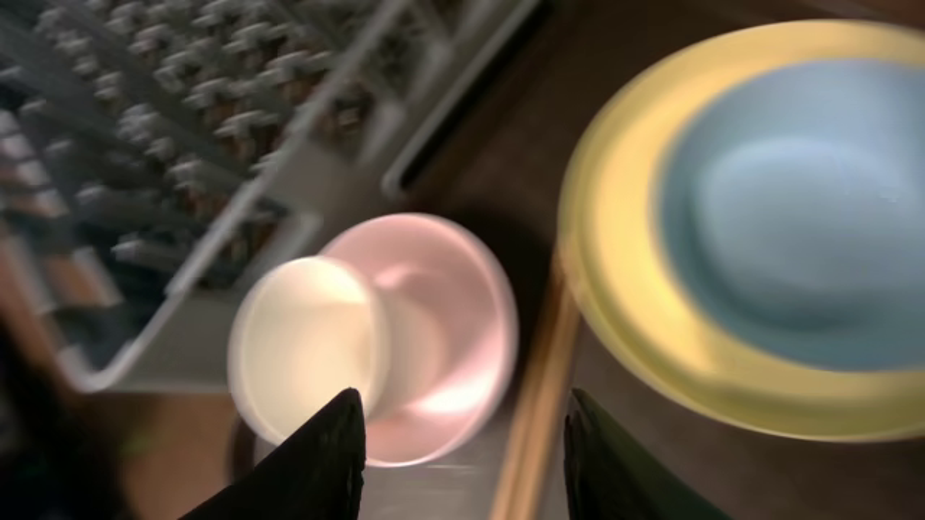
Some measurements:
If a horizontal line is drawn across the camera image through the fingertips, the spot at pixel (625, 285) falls above it.
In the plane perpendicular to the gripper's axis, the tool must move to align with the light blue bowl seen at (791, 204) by 15 cm to the right and 0 cm up.
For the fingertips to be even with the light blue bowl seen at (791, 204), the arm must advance 13 cm.
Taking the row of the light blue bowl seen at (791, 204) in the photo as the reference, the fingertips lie below it.
